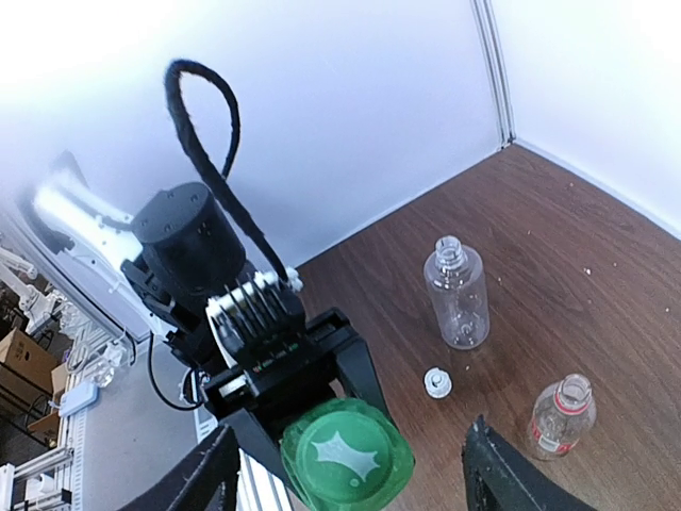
Which of these is closer to the viewer: the surface at [301, 201] or the surface at [570, 455]?
The nearer one is the surface at [570, 455].
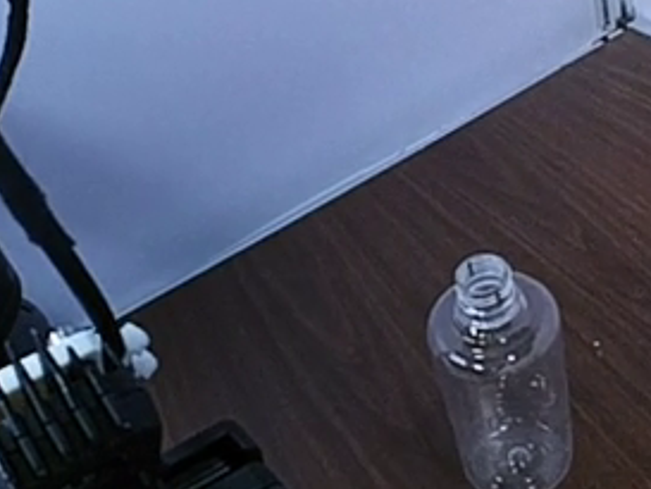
Which of these is closer to the viewer: the surface at [535, 51] or the surface at [358, 392]?
The nearer one is the surface at [358, 392].
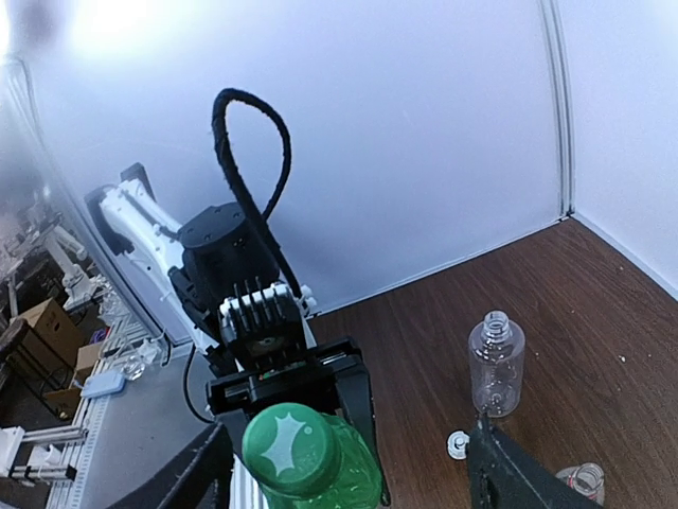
Which of these is closer to the viewer: the surface at [459, 242] or the surface at [140, 86]?
The nearer one is the surface at [140, 86].
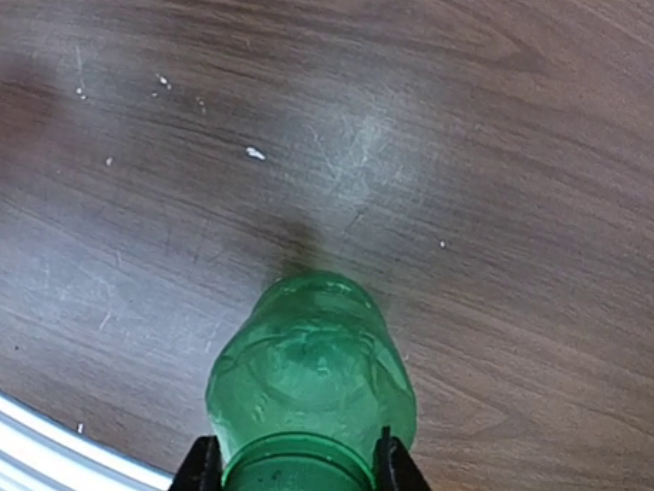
Which of these is closer to the viewer: the surface at [319, 265] or the surface at [213, 473]?
The nearer one is the surface at [213, 473].
